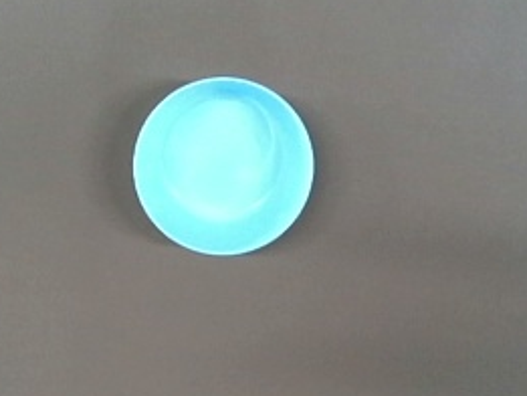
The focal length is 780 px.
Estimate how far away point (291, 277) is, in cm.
58.9
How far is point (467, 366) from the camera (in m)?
0.615
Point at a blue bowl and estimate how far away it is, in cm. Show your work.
Location: (221, 152)
Edge pixels: (223, 77), (223, 255)
Size in pixels = 255 - 77 = 178 px
Physical size ≈ 12.0 cm
Depth = focal length × physical size / size in pixels = 780 × 12.0 / 178 = 52.6 cm
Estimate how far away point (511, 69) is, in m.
0.548
